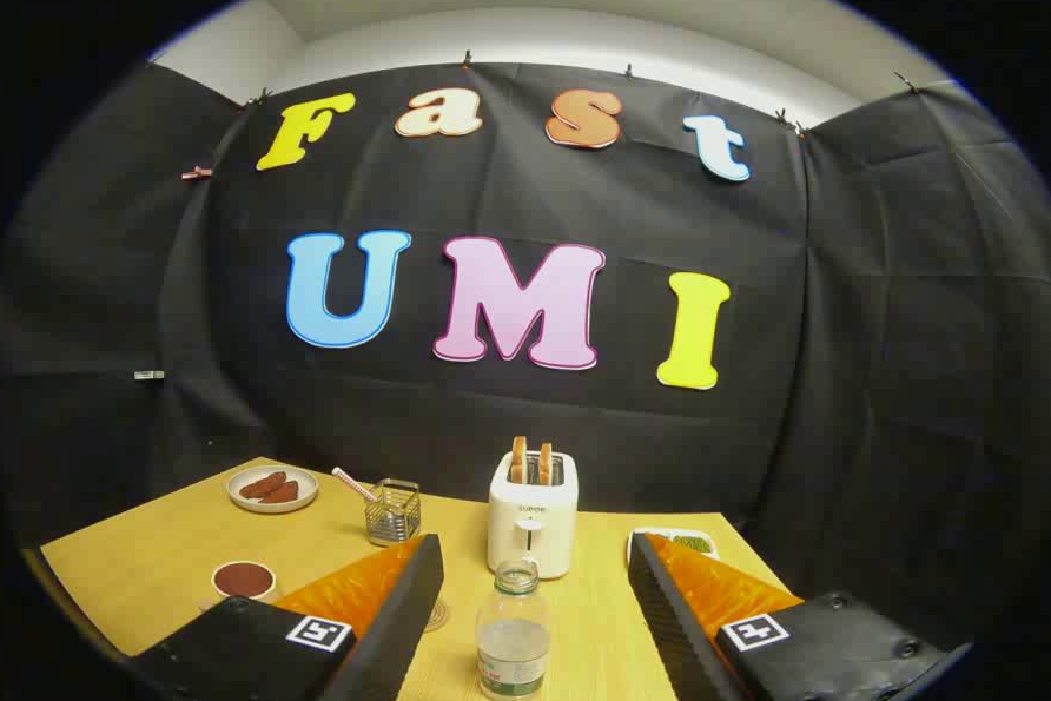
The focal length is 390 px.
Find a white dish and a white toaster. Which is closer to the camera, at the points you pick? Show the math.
White dish: at (245, 477), depth ≈ 63.6 cm
White toaster: at (534, 509), depth ≈ 47.4 cm
Compare the depths: 47.4 < 63.6
Answer: white toaster
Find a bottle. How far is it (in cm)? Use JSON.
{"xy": [513, 630], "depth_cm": 22.4}
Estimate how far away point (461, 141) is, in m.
0.775
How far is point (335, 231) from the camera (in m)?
0.772
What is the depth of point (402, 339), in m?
0.795
